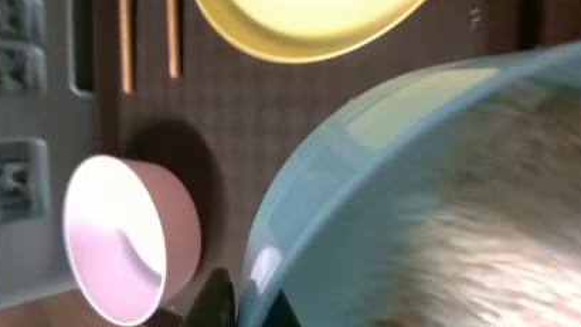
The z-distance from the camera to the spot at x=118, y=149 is 36.7 cm.
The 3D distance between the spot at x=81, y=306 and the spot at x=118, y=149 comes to 17.6 cm.
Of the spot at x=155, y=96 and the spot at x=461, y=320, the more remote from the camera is the spot at x=155, y=96.
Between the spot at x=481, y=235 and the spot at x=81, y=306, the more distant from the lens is the spot at x=81, y=306.
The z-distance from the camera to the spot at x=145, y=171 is 30.2 cm.
